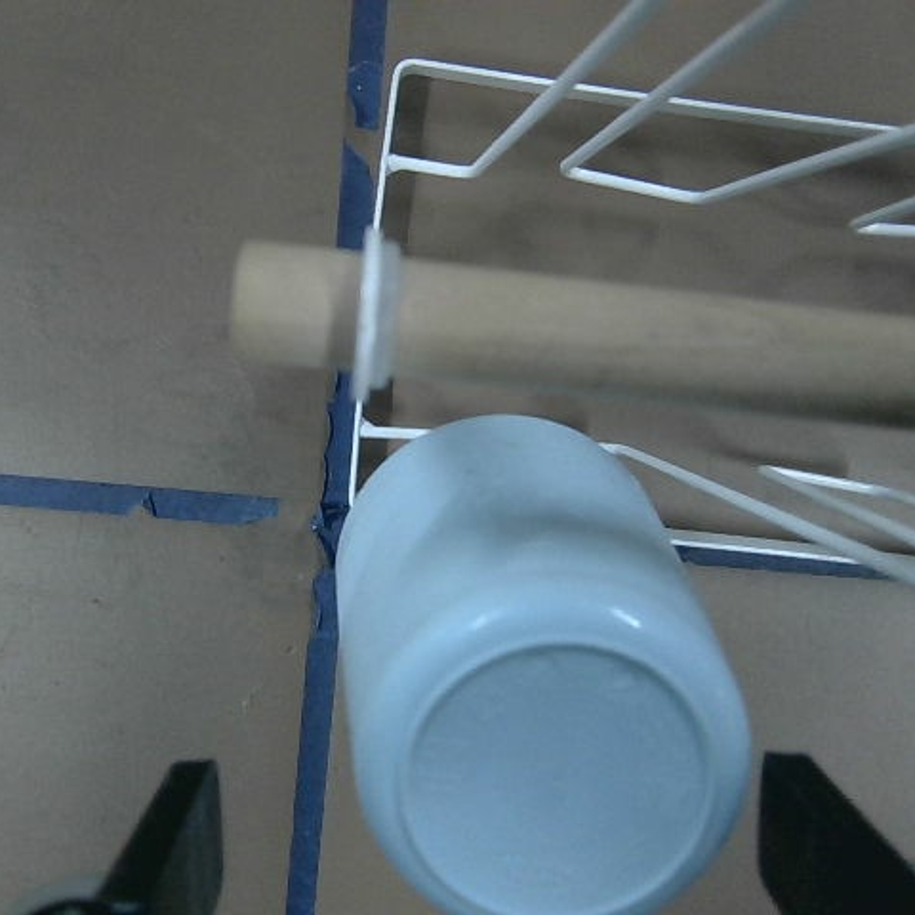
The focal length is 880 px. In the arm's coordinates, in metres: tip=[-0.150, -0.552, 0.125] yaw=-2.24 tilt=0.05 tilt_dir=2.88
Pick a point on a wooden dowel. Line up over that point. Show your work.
Wooden dowel: at (662, 336)
Going straight down, the gripper lands at: (486, 783)
Gap right in the image ≈ 0.014 m
Gap up in the image ≈ 0.080 m
Image right, in the arm's axes = (cos(yaw), sin(yaw)) = (cos(-2.24), sin(-2.24)) = (-0.620, -0.784)
Image up, in the arm's axes = (-sin(yaw), cos(yaw)) = (0.784, -0.620)
Move = gap right · image right + gap up · image up = 0.014 · (-0.620, -0.784) + 0.080 · (0.784, -0.620) = (0.054, -0.061) m
New position = tip + move = (-0.150, -0.552) + (0.054, -0.061) = (-0.096, -0.613) m
Length of the move = √(0.054² + (-0.061)²) = 0.081 m
Already lined up (within 0.02 m)? 0.081 ≥ 0.02, so no
